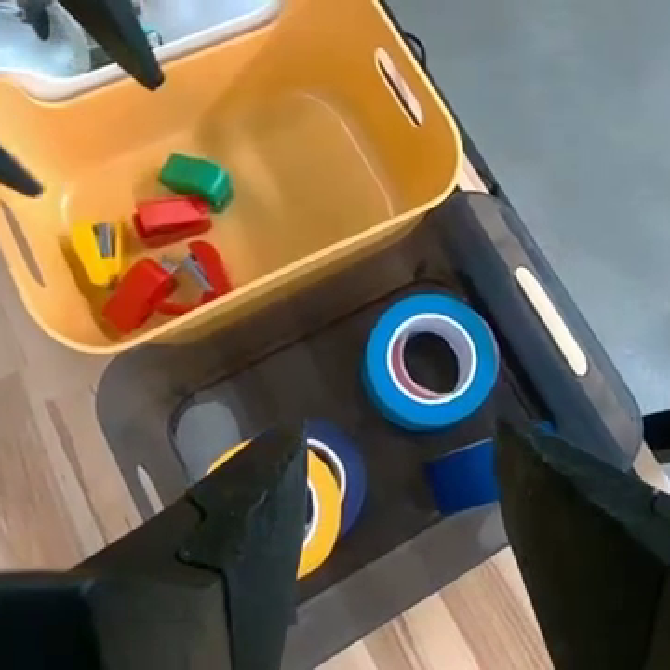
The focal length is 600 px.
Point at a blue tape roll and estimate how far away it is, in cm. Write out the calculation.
Location: (428, 313)
Edge pixels: (430, 294), (430, 428)
Apparent size = 428 − 294 = 134 px
True size ≈ 6.3 cm
Distance from the camera = focal length × true size / apparent size = 600 × 6.3 / 134 = 28.2 cm
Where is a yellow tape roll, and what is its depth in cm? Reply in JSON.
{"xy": [322, 533], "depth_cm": 25.2}
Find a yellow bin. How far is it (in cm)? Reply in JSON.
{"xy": [300, 103], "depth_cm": 36.0}
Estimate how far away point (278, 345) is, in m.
0.325
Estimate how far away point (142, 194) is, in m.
0.338
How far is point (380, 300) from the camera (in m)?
0.337
